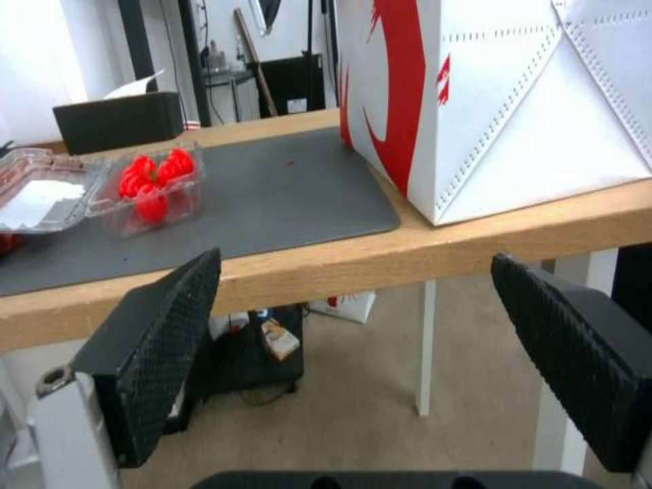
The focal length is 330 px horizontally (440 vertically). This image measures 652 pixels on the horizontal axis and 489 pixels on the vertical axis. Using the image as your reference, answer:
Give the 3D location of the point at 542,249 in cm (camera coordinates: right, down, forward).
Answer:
(13.0, 0.2, 20.0)

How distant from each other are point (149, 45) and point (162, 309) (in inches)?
41.19

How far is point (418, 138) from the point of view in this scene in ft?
0.80

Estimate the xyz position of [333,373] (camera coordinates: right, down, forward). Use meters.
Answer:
(0.018, 0.372, 1.285)

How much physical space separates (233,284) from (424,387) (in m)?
0.99

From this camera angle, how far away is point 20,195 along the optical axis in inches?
13.04

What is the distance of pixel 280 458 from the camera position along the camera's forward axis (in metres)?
1.04

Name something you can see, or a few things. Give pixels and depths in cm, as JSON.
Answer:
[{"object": "bag", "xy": [509, 102], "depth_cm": 21.4}]

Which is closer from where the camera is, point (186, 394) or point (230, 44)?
point (186, 394)

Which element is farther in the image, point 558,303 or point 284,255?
point 284,255

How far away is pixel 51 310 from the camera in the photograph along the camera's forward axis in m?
0.20

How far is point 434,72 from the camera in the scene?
213mm

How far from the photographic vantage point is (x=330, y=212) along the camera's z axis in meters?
0.29

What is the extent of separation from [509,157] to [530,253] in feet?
0.17

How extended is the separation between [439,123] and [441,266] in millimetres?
72

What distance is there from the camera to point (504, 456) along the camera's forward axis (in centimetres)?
98.5

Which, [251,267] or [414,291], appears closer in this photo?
[251,267]

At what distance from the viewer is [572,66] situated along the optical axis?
204 millimetres
